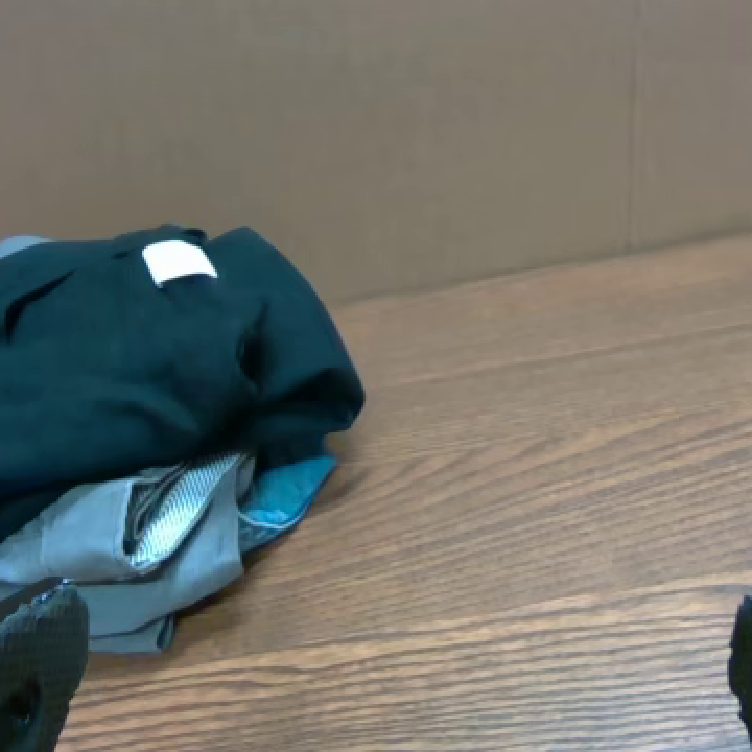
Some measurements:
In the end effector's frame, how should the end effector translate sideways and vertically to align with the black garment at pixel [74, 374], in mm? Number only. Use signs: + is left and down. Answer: (149, 57)
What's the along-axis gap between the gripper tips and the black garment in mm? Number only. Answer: 195
